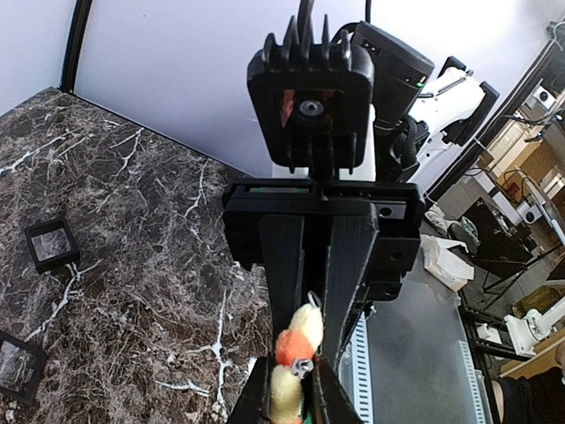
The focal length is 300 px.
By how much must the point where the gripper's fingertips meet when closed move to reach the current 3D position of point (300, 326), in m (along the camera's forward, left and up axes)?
(0.000, -0.005, 0.017)

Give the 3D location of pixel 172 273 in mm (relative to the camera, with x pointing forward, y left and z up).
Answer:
(433, 160, -96)

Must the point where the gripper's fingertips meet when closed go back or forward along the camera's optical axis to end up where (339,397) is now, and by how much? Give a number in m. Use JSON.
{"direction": "back", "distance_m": 0.025}

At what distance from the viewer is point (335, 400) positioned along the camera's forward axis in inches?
2.60

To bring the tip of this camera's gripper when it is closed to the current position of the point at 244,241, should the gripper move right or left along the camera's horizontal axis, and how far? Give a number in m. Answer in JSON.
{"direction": "left", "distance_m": 0.020}

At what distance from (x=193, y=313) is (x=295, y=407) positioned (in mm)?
364

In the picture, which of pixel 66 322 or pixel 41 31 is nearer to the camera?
pixel 66 322

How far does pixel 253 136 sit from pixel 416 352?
60.6 centimetres

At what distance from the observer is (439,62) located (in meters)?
0.544

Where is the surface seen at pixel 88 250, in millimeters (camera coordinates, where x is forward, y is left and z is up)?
(381, 278, -59)

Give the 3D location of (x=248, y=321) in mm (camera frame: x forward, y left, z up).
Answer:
(438, 46, -168)

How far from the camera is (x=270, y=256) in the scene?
4.81 inches

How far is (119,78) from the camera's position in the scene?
24.69 inches

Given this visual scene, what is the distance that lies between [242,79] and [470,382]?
0.892 m

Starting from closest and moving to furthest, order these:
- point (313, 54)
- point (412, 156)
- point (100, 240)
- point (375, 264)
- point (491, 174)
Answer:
point (313, 54)
point (375, 264)
point (412, 156)
point (100, 240)
point (491, 174)

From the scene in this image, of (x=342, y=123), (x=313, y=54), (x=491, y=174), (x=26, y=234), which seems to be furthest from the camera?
(x=491, y=174)

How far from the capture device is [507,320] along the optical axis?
76.9 cm

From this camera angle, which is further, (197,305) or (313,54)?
(197,305)

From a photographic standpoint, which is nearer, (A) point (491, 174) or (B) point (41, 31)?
(B) point (41, 31)

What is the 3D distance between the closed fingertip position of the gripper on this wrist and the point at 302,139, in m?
0.080

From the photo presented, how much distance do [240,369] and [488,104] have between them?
0.504 m

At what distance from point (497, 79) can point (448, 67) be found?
0.354 meters

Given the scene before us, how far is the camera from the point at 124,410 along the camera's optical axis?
0.869 feet

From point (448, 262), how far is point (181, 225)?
0.707 meters

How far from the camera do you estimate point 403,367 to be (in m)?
0.503

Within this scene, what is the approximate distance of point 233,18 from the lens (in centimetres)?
53.4

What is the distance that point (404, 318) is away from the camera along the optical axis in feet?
1.977
